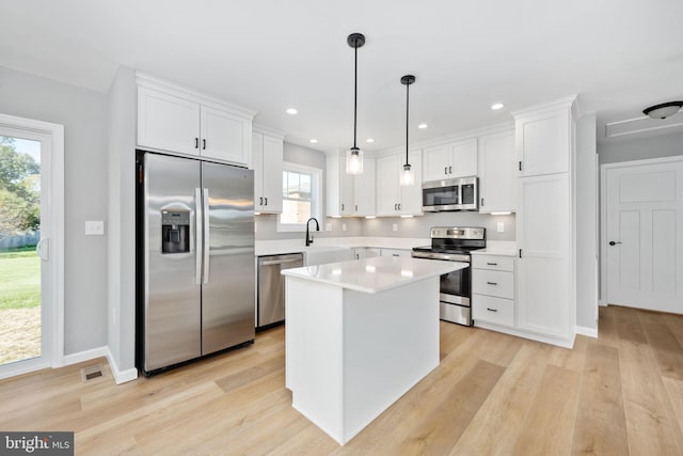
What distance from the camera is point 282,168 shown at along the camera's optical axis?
397 cm

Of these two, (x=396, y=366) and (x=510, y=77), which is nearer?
(x=396, y=366)

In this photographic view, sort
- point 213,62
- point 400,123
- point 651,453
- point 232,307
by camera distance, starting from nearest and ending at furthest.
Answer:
point 651,453 → point 213,62 → point 232,307 → point 400,123

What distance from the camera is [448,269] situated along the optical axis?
213 centimetres

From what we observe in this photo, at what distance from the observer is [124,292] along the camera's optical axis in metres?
2.37

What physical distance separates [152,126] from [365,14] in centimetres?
190

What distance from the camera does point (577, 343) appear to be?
309 centimetres

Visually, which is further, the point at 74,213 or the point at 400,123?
the point at 400,123

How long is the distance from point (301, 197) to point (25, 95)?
2.98 m

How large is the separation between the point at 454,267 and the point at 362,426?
121cm

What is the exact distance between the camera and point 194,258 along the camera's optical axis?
2.60 metres

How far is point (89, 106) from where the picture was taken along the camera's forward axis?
275 cm

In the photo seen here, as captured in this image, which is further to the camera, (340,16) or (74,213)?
(74,213)

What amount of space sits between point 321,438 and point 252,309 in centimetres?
155

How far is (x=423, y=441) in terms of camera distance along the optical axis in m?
1.71

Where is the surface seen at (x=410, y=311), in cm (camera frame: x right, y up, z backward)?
(52, -63, -227)

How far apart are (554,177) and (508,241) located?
1051 millimetres

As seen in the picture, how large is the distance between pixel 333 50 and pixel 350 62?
19 centimetres

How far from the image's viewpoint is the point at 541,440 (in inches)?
67.6

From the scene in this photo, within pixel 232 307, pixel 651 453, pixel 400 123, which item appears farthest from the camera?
pixel 400 123

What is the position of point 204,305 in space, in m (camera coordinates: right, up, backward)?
(-1.22, -0.69, -2.67)

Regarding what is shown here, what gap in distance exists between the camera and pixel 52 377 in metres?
2.41

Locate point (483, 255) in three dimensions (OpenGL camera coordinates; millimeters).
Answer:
(1669, -325, -3508)
